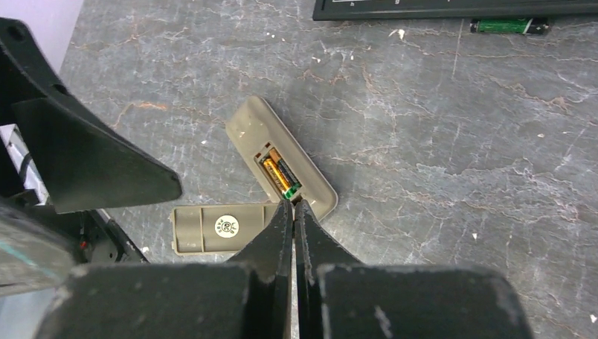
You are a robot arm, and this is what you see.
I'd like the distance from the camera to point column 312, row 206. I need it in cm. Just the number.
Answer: 25.5
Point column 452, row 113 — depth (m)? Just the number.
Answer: 0.228
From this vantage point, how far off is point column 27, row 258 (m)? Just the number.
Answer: 0.092
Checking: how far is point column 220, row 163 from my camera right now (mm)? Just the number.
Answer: 334
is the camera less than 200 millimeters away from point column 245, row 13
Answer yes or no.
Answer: no
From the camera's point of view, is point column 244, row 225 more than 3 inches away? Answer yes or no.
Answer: yes
